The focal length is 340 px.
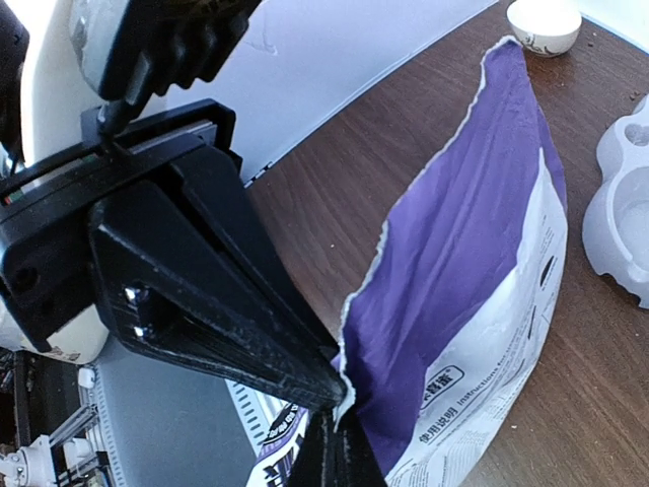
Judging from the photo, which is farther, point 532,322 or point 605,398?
point 605,398

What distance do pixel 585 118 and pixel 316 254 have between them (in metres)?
0.417

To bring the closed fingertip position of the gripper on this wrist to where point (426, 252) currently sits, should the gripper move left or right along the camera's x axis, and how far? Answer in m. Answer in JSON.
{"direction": "right", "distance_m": 0.026}

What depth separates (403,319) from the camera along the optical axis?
0.095 meters

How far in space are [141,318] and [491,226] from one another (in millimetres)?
111

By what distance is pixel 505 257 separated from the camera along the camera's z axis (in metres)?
0.108

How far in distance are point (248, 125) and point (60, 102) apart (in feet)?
1.728

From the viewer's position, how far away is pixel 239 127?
556 millimetres

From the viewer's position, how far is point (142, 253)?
0.069 metres

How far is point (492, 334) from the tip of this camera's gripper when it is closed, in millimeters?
65

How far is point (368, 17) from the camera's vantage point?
503 millimetres

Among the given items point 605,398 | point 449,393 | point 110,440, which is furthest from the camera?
point 110,440

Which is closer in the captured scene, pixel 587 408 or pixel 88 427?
pixel 587 408

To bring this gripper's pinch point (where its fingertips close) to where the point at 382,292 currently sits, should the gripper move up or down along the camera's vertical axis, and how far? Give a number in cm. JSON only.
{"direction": "up", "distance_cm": 4.1}

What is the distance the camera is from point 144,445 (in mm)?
460

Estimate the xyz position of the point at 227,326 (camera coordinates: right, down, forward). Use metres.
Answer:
(-0.024, 0.020, 0.078)

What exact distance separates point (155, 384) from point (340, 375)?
0.546 metres

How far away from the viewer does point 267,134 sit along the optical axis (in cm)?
58.9

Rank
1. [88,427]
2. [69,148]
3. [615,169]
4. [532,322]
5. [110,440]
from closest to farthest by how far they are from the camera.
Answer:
[69,148]
[532,322]
[615,169]
[110,440]
[88,427]

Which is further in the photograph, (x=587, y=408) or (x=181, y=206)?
(x=587, y=408)

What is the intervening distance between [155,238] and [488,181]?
9.5 centimetres

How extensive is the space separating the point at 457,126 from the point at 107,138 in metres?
0.448

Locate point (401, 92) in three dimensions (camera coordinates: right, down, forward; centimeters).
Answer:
(11.4, -23.6, 50.7)

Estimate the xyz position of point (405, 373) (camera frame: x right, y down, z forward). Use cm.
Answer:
(2.3, 4.1, 9.9)

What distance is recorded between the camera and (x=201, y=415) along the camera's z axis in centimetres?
43.6

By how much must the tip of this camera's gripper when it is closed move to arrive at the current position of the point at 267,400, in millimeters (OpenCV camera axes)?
(-81, 148, 311)

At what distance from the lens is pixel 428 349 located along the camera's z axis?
4.21 inches
